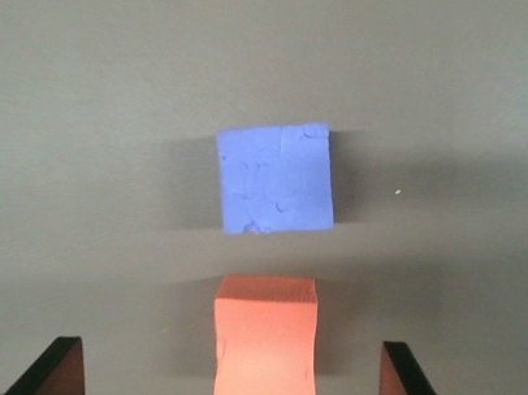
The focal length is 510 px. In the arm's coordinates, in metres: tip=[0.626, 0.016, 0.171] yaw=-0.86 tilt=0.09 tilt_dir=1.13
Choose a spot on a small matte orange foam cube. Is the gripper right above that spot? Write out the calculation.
Small matte orange foam cube: at (264, 315)
Spot straight below the gripper: (259, 269)
Error right in the picture ≈ 0.006 m
Error up in the picture ≈ -0.016 m
Picture right, in the arm's axes = (cos(yaw), sin(yaw)) = (cos(-0.86), sin(-0.86)) = (0.652, -0.758)
Picture up, in the arm's axes = (-sin(yaw), cos(yaw)) = (0.758, 0.652)
Move = error right * picture right + error up * picture up = 0.006 * (0.652, -0.758) + (-0.016) * (0.758, 0.652) = (-0.008, -0.015) m
Target = tip + move = (0.626, 0.016) + (-0.008, -0.015) = (0.618, 0.001) m
Length of the move = sqrt((-0.008)^2 + (-0.015)^2) = 0.017 m
Lined up (within 0.02 m)? 0.017 < 0.02, so yes
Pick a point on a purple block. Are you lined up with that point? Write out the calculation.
Purple block: at (276, 185)
Spot straight below the gripper: (259, 269)
Error right in the picture ≈ 0.013 m
Error up in the picture ≈ 0.057 m
Picture right, in the arm's axes = (cos(yaw), sin(yaw)) = (cos(-0.86), sin(-0.86)) = (0.652, -0.758)
Picture up, in the arm's axes = (-sin(yaw), cos(yaw)) = (0.758, 0.652)
Move = error right * picture right + error up * picture up = 0.013 * (0.652, -0.758) + 0.057 * (0.758, 0.652) = (0.052, 0.027) m
Target = tip + move = (0.626, 0.016) + (0.052, 0.027) = (0.678, 0.043) m
Length of the move = sqrt(0.052^2 + 0.027^2) = 0.059 m
Lined up (within 0.02 m)? 0.059 >= 0.02, so no
